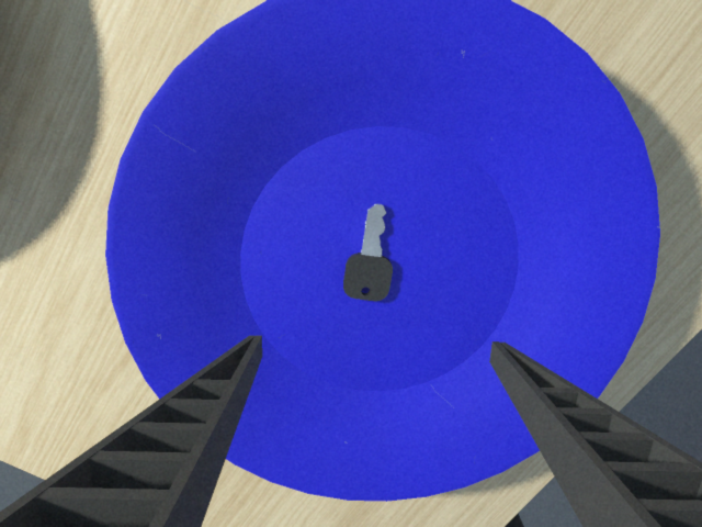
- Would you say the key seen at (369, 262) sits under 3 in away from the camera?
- No
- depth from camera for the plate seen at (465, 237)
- 7.0 in
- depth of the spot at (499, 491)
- 8.9 in
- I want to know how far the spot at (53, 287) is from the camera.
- 7.3 in
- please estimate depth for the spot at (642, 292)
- 6.5 in
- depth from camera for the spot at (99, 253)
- 7.1 in
